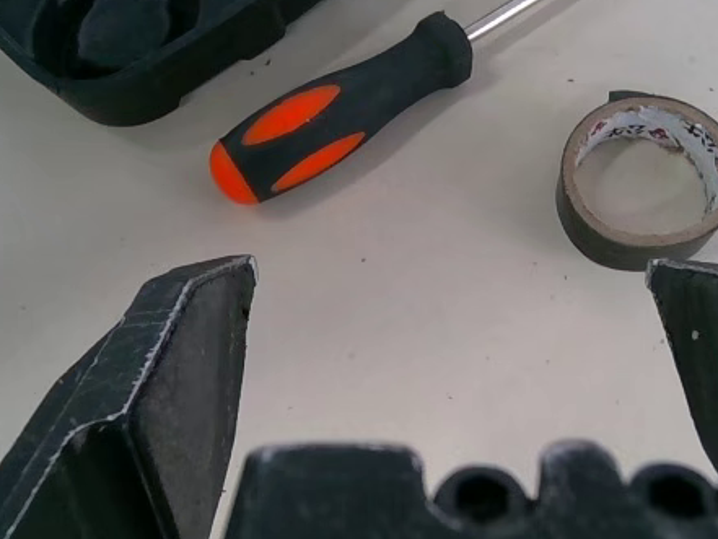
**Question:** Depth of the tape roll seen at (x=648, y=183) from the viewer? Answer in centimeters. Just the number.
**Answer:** 19.8

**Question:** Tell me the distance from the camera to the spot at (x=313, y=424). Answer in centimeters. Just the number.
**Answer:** 19.1

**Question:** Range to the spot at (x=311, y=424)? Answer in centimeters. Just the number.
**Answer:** 19.1

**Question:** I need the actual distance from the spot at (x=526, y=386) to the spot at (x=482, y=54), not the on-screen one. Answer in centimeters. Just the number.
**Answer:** 11.7

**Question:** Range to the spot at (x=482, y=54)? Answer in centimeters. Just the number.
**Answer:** 22.6

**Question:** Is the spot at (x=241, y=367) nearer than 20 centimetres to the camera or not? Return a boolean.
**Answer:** True

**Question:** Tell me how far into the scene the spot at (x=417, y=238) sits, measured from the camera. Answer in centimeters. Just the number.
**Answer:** 20.7

